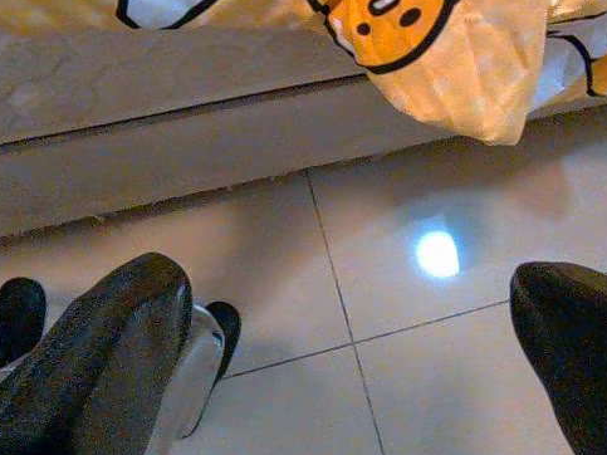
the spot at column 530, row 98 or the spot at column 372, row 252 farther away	the spot at column 372, row 252
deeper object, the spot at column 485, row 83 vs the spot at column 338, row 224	the spot at column 338, row 224
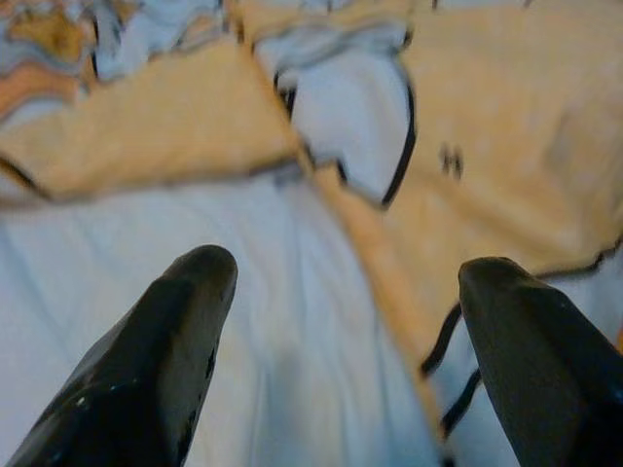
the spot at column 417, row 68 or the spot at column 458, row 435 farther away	the spot at column 417, row 68
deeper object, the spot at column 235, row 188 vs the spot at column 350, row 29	the spot at column 350, row 29
